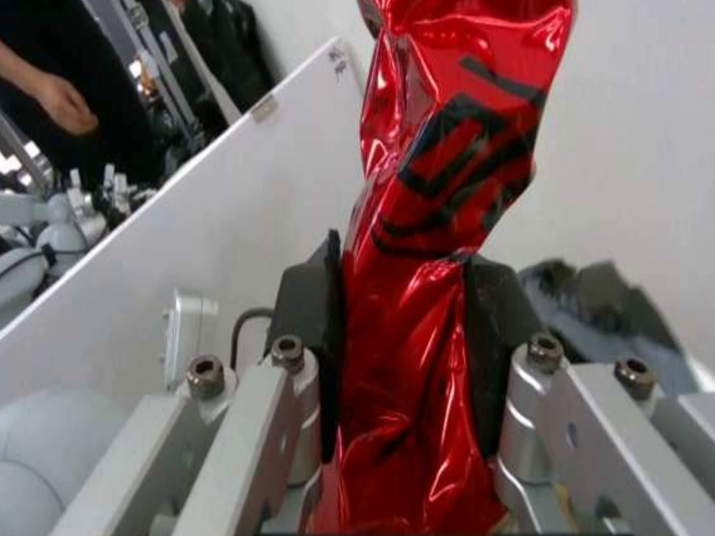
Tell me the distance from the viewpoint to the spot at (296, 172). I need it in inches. approximately 29.4 inches
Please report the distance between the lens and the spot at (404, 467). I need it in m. approximately 0.117 meters
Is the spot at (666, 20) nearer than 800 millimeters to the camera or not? yep
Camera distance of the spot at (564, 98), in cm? approximately 44.5 centimeters
